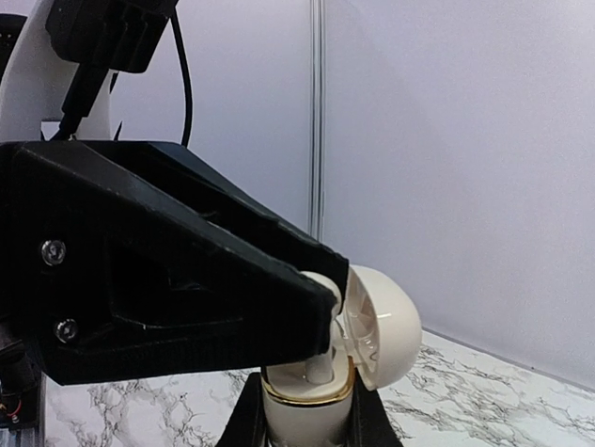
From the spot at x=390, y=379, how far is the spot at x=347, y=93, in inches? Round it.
34

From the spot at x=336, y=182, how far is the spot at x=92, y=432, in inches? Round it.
31

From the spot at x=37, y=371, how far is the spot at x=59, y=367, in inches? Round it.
20

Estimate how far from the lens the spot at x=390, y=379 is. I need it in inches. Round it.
3

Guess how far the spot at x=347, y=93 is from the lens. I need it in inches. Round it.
32

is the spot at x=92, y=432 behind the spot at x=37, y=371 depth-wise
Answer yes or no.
No.

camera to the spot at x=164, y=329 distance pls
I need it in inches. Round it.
3

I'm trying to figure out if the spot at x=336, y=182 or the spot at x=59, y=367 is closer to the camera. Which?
spot at x=59, y=367

